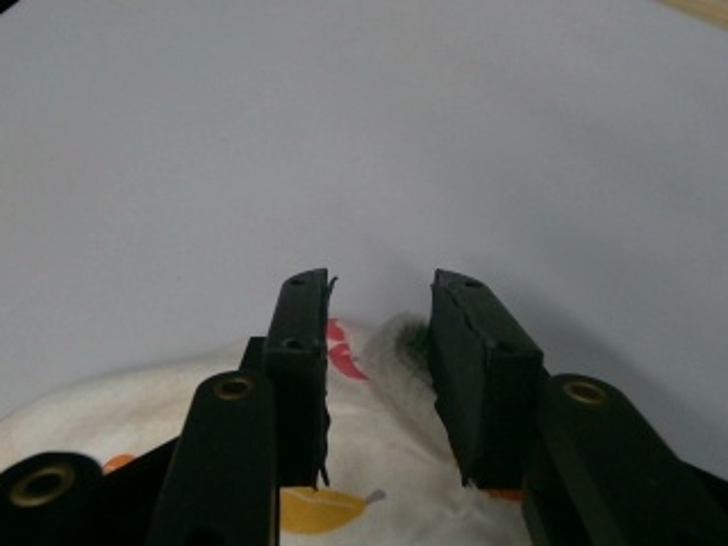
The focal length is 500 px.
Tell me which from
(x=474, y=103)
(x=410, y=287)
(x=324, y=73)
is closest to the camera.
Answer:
(x=410, y=287)

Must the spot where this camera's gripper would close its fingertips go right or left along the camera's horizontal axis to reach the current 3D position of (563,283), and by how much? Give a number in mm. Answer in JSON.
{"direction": "right", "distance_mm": 49}

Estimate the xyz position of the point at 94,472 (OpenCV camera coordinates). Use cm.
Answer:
(-3.2, 2.4, 5.6)

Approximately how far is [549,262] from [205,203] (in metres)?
0.11

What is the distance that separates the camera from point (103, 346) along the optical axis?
15.7cm

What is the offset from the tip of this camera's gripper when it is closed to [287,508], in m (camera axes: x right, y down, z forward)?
(-0.019, 0.047, 0.002)

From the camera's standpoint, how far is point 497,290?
0.436ft

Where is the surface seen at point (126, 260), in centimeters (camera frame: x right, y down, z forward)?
(-8.5, -0.4, 17.1)

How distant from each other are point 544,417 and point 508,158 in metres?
0.10

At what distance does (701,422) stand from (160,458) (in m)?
0.11

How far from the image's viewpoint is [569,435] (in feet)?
0.21

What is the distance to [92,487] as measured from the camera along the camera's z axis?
5.4cm

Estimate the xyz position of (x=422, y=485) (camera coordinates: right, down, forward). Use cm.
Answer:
(1.3, 4.8, 11.1)

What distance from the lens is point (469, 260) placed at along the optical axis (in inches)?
5.45

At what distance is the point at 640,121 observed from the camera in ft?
0.47

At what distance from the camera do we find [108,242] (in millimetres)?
177

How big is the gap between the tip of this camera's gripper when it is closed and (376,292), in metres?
0.03

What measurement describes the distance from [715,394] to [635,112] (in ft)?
0.26

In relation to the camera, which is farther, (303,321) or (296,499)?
(296,499)

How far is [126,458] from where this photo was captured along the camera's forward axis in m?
0.14

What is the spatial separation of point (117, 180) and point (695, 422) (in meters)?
0.20

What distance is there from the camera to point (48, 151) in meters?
0.21

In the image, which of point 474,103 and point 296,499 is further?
point 474,103

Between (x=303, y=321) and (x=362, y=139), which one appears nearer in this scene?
(x=303, y=321)

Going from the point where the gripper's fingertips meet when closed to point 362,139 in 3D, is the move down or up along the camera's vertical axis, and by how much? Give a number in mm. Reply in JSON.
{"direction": "up", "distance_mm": 53}

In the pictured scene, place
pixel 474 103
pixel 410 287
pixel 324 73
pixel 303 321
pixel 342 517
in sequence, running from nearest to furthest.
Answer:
pixel 303 321 < pixel 342 517 < pixel 410 287 < pixel 474 103 < pixel 324 73

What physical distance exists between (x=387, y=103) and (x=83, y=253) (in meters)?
0.12
